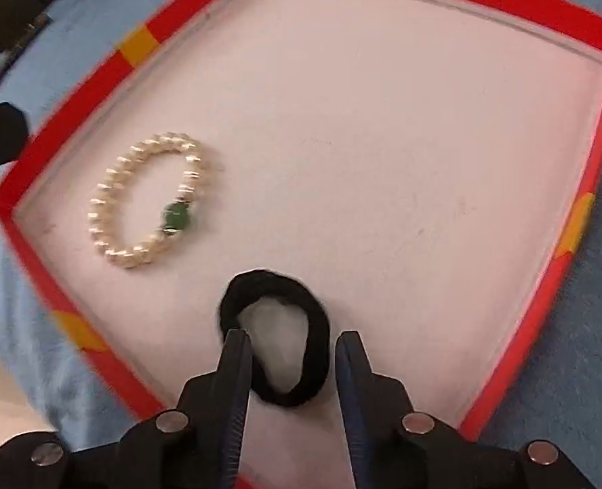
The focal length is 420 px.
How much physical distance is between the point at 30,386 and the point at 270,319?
0.468 feet

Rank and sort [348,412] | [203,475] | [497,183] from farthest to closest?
[497,183] → [348,412] → [203,475]

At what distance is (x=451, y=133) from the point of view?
168 millimetres

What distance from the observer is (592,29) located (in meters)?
0.154

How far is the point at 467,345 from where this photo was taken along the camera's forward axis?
13.3 cm

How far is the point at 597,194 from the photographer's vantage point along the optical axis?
0.147 metres

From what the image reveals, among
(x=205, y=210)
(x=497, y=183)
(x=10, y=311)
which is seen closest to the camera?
(x=497, y=183)

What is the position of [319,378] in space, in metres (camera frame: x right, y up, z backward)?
(0.006, -0.046, -0.137)

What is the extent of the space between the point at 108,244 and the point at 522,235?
18.1cm

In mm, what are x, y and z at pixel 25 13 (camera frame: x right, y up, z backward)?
(-551, 463, -604)

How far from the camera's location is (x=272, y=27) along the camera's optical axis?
9.13 inches

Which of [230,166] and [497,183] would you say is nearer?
[497,183]

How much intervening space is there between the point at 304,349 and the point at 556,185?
4.74 inches

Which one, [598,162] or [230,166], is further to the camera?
[230,166]

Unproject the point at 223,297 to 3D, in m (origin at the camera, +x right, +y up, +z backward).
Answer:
(-0.029, -0.020, -0.154)

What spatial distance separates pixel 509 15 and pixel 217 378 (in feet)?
0.745

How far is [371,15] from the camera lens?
0.215 meters

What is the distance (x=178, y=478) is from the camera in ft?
0.225

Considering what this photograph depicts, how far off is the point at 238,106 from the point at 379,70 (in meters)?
0.075

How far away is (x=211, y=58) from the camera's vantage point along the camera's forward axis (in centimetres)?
23.2

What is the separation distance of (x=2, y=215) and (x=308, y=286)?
188 mm

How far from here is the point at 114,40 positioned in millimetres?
287

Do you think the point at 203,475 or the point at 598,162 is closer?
the point at 203,475
